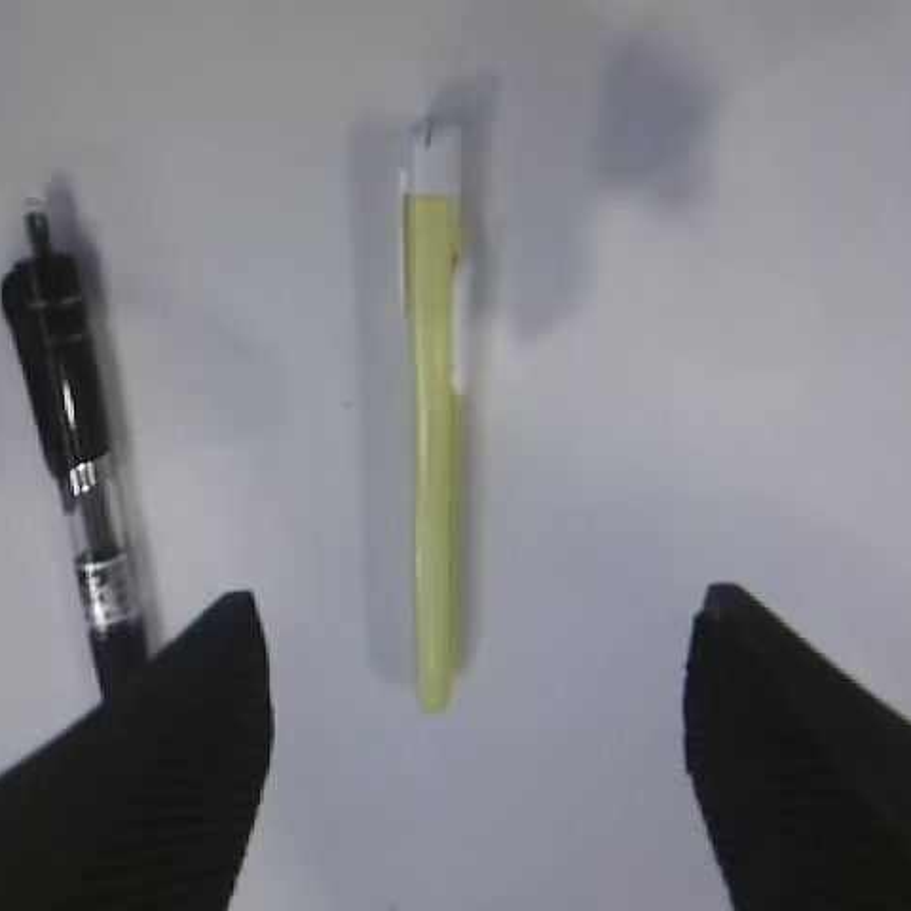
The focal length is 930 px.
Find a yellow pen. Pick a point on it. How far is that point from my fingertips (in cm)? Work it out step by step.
Where the fingertips would meet: at (470, 614), depth ~ 12.1 cm
Yellow pen: at (431, 238), depth ~ 17.4 cm
Forward = object depth - fingertip depth = 17.4 - 12.1 = 5.3 cm
Right of the fingertips ~ -0.8 cm
Down from the fingertips ~ -5.9 cm
Total distance = sqrt(forward**2 + right**2 + down**2) = sqrt(5.3**2 + (-0.8)**2 + (-5.9)**2) = 8.0 cm
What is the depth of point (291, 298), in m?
0.194
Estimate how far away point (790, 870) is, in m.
0.087
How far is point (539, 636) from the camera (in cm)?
21.7
